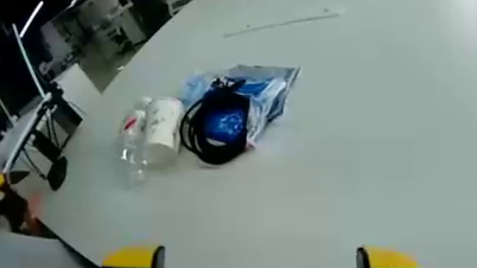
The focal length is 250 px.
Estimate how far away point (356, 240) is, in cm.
19.9
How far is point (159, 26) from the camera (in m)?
3.285
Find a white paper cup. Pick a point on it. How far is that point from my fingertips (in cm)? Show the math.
Where the fingertips would meet: pixel (277, 242), depth ≈ 12.8 cm
White paper cup: pixel (165, 113), depth ≈ 34.1 cm
Ahead = object depth − fingertip depth = 34.1 − 12.8 = 21.3 cm
Right of the fingertips ≈ -14.3 cm
Down from the fingertips ≈ -9.5 cm
Total distance = √(ahead² + right² + down²) = √(21.3² + (-14.3)² + (-9.5)²) = 27.4 cm
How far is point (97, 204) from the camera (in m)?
0.358
